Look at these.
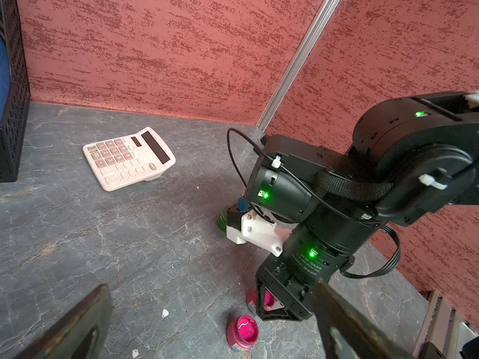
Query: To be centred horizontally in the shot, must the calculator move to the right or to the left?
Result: right
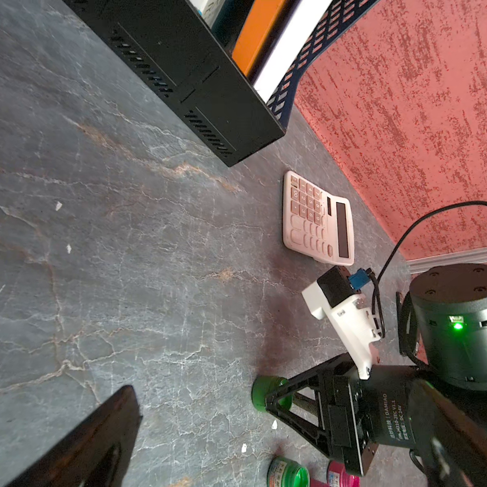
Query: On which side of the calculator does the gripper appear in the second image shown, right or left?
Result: left
